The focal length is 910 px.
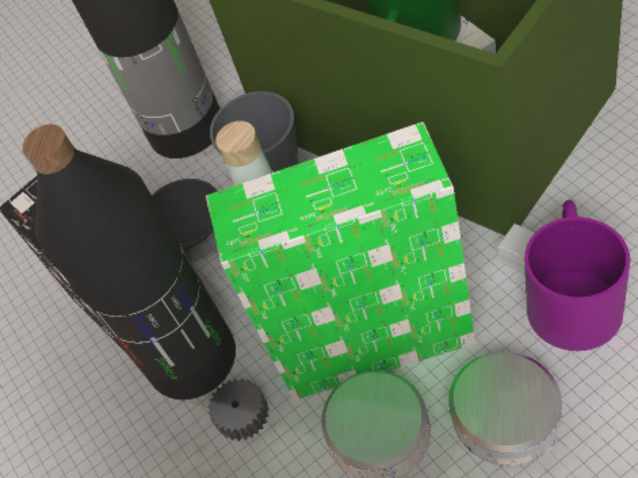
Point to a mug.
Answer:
(576, 271)

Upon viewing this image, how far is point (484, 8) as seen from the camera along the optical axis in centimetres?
91.4

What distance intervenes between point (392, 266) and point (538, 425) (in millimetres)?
169

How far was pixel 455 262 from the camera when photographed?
0.678 m

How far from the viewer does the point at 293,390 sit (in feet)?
2.536

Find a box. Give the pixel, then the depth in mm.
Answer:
[348,260], 643 mm

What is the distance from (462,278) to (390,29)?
200 millimetres

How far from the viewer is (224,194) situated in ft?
2.109

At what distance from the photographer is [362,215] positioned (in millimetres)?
608

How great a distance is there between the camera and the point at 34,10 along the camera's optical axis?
1.188 meters

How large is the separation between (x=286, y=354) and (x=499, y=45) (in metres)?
0.421

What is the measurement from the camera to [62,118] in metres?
1.055

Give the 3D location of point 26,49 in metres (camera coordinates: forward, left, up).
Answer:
(1.144, 0.377, 0.245)

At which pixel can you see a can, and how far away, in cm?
(505, 408), 71.2 cm

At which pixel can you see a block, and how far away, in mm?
(515,248), 799 mm

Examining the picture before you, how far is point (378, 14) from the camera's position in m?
0.823

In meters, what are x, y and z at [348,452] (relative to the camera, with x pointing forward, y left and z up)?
(0.715, -0.023, -0.168)
